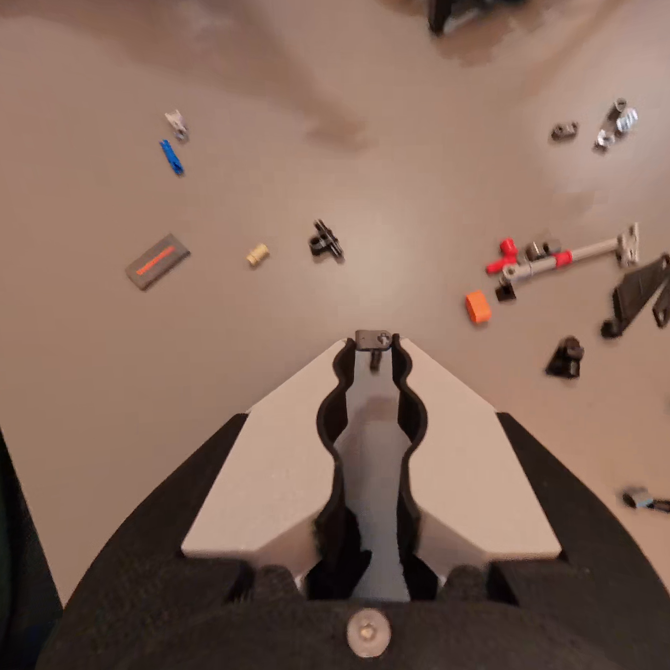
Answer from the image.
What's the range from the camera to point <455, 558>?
61 mm

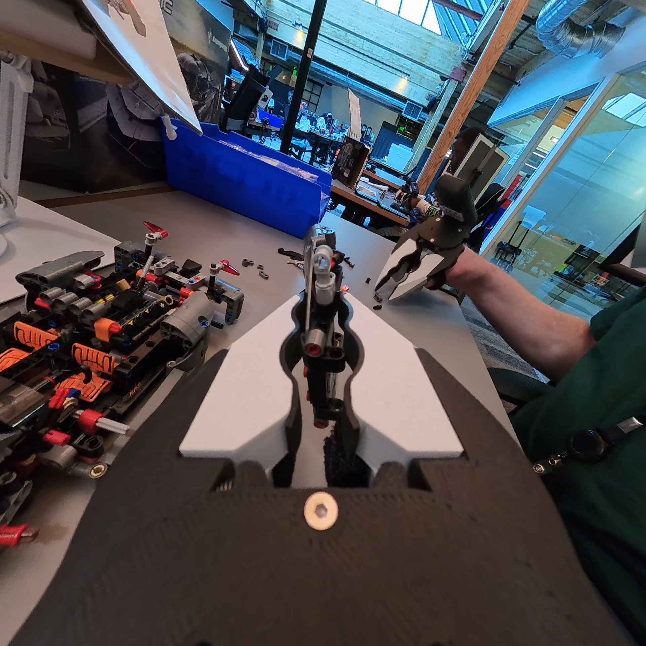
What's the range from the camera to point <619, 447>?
233 mm

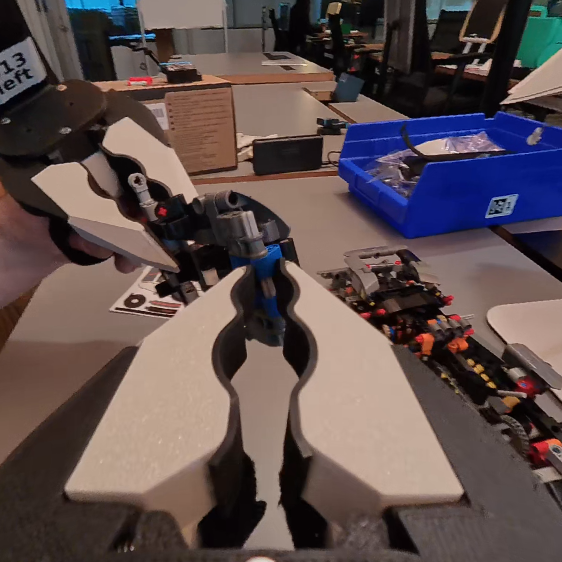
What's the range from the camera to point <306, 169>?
762 mm

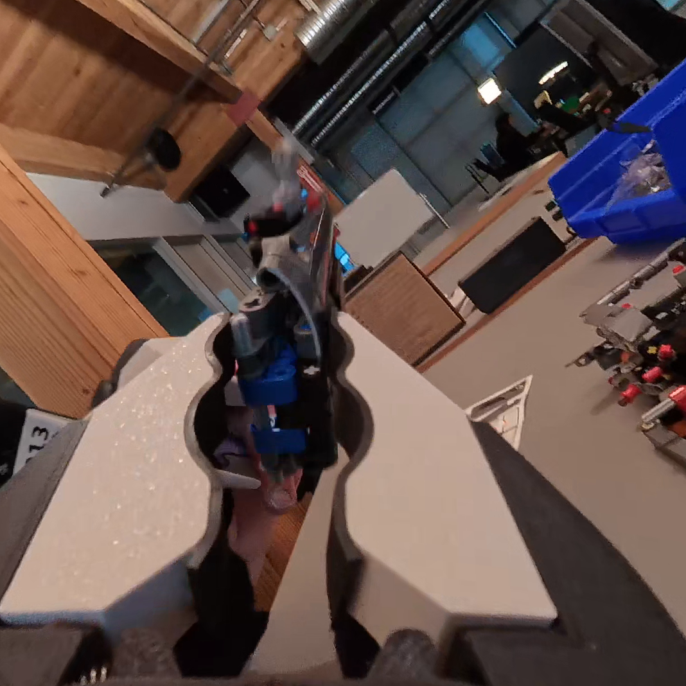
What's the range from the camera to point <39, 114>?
3752 mm

